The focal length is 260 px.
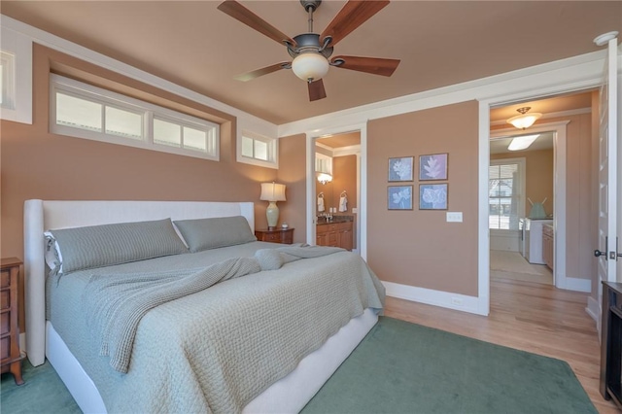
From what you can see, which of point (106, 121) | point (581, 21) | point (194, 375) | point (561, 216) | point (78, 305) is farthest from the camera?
point (561, 216)

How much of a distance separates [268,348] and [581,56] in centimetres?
365

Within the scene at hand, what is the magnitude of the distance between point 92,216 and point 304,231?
2.73 metres

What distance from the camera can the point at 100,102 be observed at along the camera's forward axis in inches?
106

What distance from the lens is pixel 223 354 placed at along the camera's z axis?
112 cm

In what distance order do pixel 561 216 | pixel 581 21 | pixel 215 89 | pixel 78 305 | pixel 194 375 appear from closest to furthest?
pixel 194 375
pixel 78 305
pixel 581 21
pixel 215 89
pixel 561 216

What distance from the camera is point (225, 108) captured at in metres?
3.69

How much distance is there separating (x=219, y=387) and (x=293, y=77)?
2.76m

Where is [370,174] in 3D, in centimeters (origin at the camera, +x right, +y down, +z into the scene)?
(85, -46, 374)

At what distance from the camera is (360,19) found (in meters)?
1.51

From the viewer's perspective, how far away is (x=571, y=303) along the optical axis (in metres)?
3.21

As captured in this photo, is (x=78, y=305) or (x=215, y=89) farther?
(x=215, y=89)

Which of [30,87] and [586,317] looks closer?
[30,87]

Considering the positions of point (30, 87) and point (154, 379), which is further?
point (30, 87)

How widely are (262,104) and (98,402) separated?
335 centimetres

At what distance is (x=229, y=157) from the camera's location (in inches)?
149

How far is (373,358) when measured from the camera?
2.07 meters

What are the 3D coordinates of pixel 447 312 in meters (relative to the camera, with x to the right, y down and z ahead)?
(1.57, 1.21, 3.02)

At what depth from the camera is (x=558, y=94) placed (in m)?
2.66

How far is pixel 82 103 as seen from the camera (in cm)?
259

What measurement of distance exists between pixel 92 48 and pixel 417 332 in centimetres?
396

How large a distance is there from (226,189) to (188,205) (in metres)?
0.70

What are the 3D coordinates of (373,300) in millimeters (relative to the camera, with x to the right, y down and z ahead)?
(585, 875, 2453)
